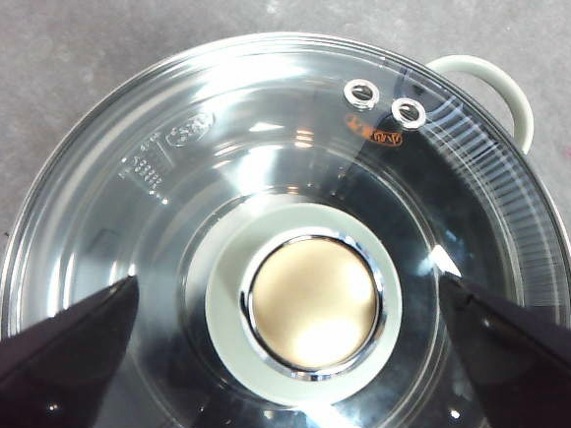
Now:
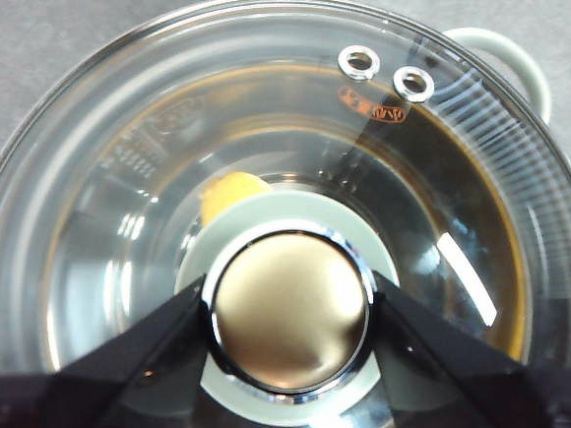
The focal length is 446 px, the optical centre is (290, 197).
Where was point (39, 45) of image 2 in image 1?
[39, 58]
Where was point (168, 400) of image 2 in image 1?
on the gripper
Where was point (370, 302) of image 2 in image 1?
moved
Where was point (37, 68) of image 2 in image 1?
[36, 80]
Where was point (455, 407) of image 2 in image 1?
on the gripper
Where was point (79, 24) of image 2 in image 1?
[79, 38]
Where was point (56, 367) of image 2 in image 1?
hidden
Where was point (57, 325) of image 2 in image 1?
hidden
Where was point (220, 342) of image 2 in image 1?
moved
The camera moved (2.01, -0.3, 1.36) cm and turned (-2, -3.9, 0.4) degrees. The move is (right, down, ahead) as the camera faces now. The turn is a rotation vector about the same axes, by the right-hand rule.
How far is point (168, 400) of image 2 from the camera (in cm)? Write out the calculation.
Match in image 1: it moves with the camera, so can't triangulate
Depth by eye ≈ 7.6 cm
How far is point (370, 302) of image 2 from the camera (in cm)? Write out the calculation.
Match in image 1: it moved, so can't triangulate
Depth by eye ≈ 10.6 cm
